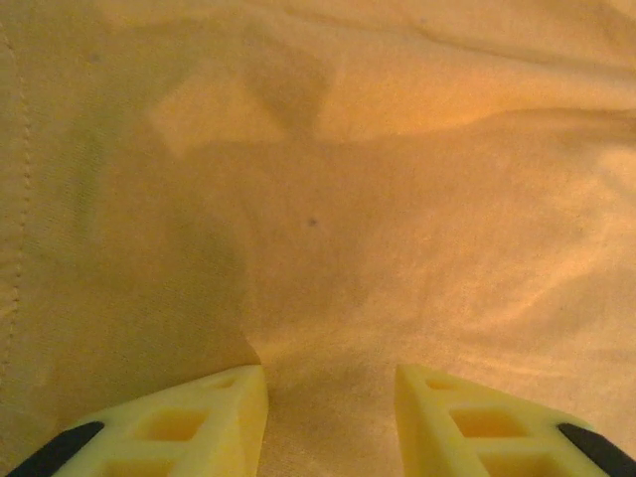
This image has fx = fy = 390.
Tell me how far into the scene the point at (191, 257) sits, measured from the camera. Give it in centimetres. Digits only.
9

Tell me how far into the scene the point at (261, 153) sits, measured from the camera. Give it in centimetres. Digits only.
10

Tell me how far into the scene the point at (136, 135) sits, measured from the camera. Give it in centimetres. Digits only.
9

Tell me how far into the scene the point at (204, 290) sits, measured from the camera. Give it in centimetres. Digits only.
9

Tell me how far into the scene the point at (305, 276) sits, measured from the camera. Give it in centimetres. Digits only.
10

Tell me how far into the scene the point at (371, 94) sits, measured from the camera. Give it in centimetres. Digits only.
11

